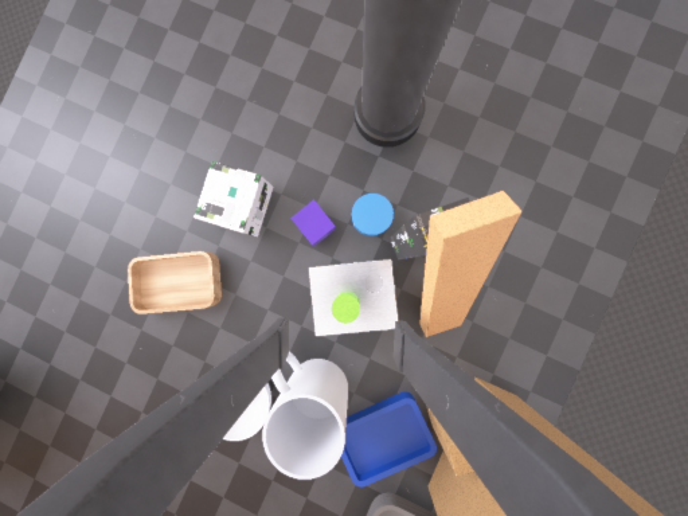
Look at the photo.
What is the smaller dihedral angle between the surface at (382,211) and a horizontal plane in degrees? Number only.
0
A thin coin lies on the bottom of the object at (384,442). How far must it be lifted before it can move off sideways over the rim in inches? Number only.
0.4
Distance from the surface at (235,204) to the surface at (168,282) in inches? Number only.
6.0
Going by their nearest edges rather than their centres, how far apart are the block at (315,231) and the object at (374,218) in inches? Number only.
0.9
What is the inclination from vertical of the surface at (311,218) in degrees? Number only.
90
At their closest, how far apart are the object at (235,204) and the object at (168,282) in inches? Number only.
1.5
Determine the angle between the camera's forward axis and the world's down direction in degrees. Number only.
4
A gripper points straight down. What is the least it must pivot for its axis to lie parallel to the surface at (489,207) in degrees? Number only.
59
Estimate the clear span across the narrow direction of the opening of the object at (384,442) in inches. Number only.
2.5
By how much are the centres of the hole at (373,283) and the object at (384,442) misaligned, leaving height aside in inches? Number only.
7.8
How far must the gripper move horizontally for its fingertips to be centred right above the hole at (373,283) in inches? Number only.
1.3
